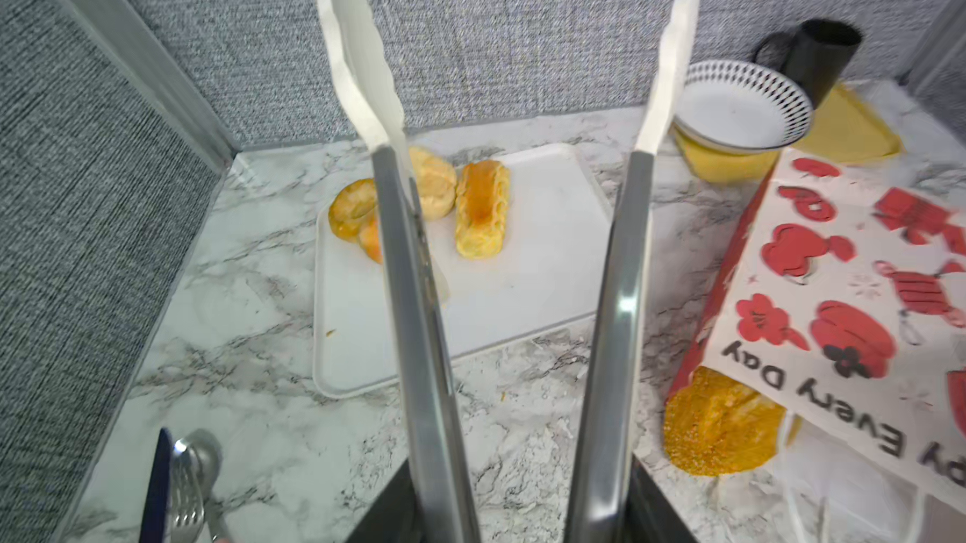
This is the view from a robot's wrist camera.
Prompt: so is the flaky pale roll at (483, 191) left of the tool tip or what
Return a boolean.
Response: true

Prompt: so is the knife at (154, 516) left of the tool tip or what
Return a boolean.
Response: true

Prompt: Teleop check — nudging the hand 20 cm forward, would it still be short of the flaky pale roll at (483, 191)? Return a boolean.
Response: true

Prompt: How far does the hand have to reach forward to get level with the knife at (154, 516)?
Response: 0.12 m

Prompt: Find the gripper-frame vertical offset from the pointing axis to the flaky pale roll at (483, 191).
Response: 0.04 m down

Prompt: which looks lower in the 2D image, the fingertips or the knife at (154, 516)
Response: the knife at (154, 516)

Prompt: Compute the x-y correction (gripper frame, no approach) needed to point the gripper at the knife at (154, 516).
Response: 0.31 m left, then 0.24 m down

